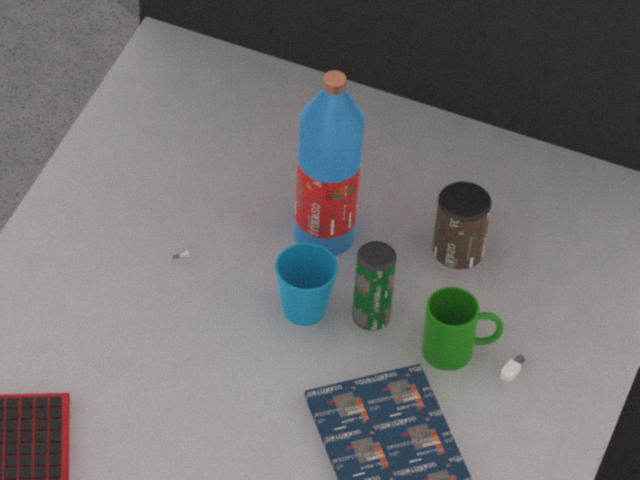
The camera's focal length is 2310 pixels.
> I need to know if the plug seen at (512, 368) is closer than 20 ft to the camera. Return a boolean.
true
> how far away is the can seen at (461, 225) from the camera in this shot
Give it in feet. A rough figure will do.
10 ft
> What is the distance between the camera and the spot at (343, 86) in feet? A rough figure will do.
10 ft
